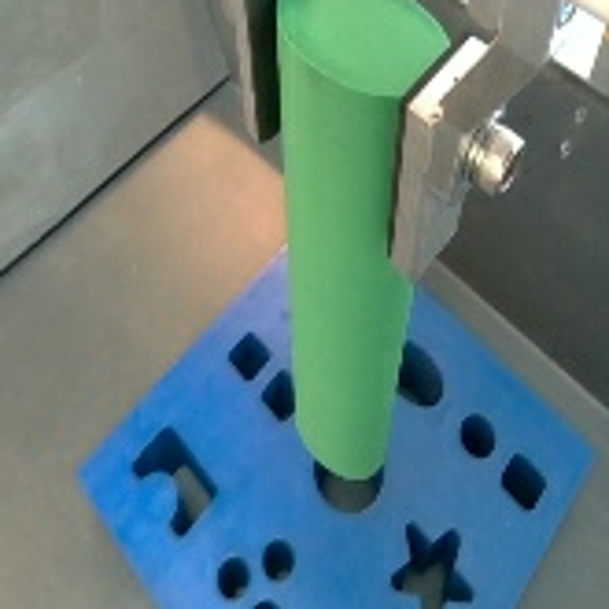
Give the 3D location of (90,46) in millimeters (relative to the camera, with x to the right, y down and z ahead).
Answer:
(-193, -175, 518)

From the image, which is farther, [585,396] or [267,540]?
[585,396]

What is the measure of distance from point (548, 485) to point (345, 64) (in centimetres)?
29.0

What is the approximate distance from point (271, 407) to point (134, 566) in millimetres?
115

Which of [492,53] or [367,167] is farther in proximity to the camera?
[367,167]

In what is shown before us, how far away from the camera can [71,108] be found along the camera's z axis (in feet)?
1.675

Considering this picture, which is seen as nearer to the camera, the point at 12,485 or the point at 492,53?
the point at 492,53

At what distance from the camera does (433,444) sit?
35.9 cm

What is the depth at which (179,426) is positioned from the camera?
37.1 cm

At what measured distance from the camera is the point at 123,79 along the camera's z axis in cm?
53.1

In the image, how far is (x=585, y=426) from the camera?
415mm

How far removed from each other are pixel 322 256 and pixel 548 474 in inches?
10.25

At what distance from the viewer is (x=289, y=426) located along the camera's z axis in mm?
367

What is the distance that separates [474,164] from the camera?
112mm

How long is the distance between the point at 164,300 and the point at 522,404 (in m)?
0.278

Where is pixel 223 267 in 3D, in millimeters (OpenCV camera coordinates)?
(-68, -23, 483)

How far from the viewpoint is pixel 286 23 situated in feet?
0.413

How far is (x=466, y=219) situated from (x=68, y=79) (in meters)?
0.356

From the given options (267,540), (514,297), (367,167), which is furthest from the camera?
(514,297)

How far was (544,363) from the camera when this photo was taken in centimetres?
43.7

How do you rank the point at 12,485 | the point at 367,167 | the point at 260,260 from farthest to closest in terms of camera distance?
the point at 260,260
the point at 12,485
the point at 367,167

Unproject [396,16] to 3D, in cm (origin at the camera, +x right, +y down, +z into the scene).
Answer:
(2.1, -5.0, 13.0)
